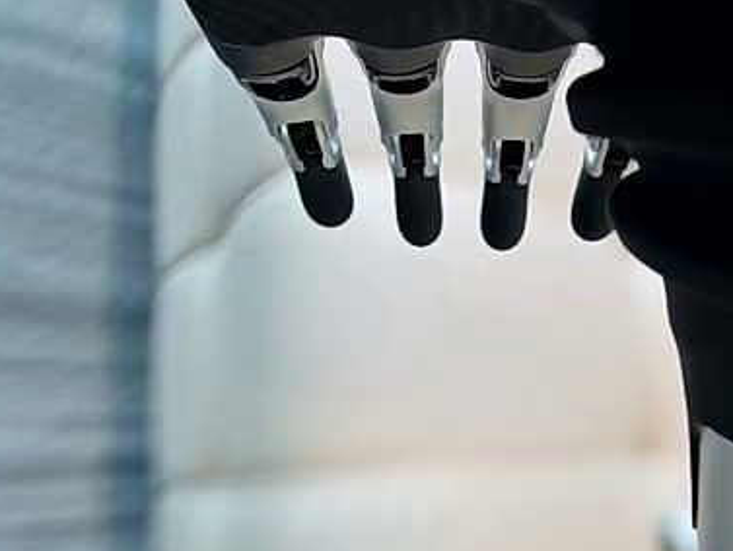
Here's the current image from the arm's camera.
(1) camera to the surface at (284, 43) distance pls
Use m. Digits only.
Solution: 0.118
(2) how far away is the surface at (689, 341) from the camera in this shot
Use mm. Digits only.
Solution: 56
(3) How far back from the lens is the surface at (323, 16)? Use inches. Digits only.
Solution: 3.6
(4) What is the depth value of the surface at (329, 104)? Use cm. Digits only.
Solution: 16.0
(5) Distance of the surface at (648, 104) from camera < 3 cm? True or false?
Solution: False.
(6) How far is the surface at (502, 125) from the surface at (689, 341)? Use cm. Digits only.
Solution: 11.2
